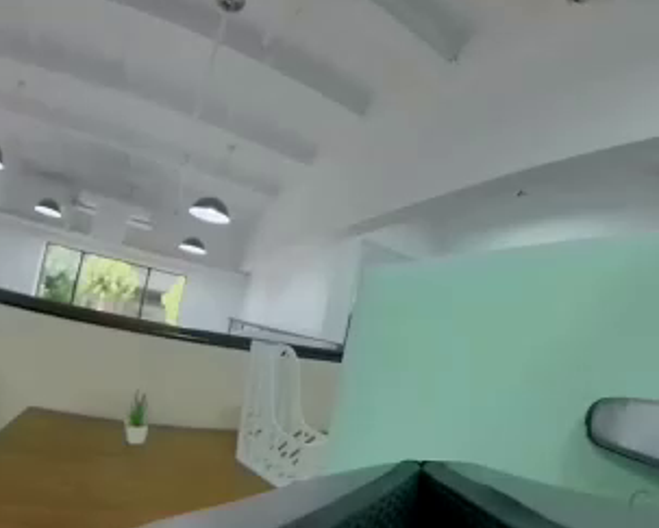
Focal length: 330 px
The file holder at (283, 422) and the spot at pixel (653, 51): distance?
Answer: approximately 2.26 m
distance camera the file holder at (283, 422)
Answer: approximately 0.75 m
I need to know: is the spot at pixel (155, 311) nearer the camera than the spot at pixel (183, 172) is?
Answer: no
Find the depth of the spot at pixel (653, 51).
Answer: approximately 1.00 m
Measured from the camera, is the spot at pixel (262, 348) farther than the spot at pixel (296, 198)?
Answer: no
Calculate the distance from the spot at pixel (262, 348) to the spot at pixel (296, 198).
Answer: approximately 4.10 m
Give me the direct distance from the spot at pixel (194, 253) to the spot at pixel (183, 172).
Answer: approximately 1.70 m
